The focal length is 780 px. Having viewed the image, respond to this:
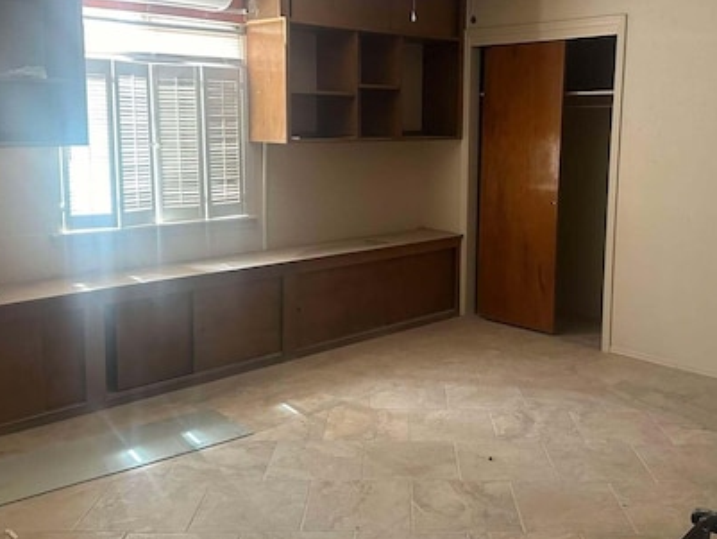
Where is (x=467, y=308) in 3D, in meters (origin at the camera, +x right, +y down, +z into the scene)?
(0.87, 0.31, 6.20)

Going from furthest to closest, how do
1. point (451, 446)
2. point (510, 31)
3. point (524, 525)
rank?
point (510, 31)
point (451, 446)
point (524, 525)

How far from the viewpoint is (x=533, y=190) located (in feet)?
18.2

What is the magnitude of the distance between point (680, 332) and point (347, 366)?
2.12 metres

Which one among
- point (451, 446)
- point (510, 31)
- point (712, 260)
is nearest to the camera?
point (451, 446)

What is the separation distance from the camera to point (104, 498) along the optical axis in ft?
10.8

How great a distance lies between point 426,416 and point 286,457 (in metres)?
0.84

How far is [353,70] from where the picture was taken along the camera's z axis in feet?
17.2

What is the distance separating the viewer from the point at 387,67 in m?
5.60

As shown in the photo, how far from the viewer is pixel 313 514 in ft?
10.3

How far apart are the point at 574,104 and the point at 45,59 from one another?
3.65 meters

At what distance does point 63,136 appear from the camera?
410cm

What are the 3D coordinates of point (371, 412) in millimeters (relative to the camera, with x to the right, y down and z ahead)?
(72, 756, 4191)

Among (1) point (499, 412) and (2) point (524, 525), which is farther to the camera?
(1) point (499, 412)

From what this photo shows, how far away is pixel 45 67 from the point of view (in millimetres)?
4117

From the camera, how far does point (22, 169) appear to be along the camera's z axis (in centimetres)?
421

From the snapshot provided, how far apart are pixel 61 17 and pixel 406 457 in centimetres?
279

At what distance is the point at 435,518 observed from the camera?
3.11 m

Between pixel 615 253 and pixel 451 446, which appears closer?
pixel 451 446

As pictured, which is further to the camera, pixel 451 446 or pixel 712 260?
pixel 712 260

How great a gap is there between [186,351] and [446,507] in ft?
6.65

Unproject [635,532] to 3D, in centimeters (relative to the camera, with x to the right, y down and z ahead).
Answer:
(106, 100, 297)

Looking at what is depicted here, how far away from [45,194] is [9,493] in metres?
1.66
